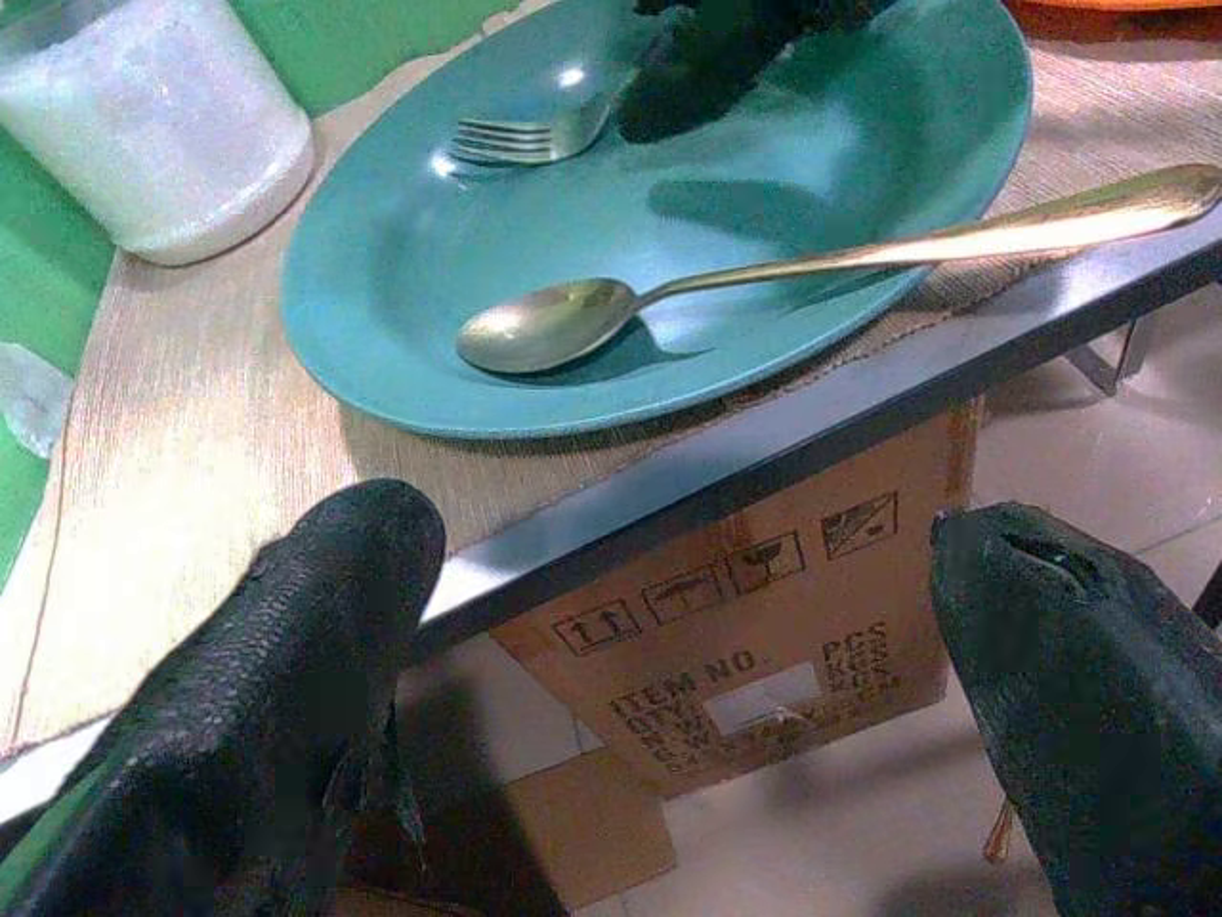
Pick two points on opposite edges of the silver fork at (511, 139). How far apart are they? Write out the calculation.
Real size ≈ 6.2 cm
Endpoints: (449, 151), (607, 123)
Size in pixels = √((607 - 449)² + (151 - 123)²) = 160 px
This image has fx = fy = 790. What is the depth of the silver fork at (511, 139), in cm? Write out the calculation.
Distance from the camera = focal length × real size / size in pixels = 790 × 6.2 / 160 = 30.6 cm
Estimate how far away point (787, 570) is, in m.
0.516
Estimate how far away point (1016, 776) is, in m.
0.081
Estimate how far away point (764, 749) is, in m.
0.776
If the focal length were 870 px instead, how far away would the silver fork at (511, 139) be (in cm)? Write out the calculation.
Distance from the camera = focal length × real size / size in pixels = 870 × 6.2 / 160 = 33.7 cm
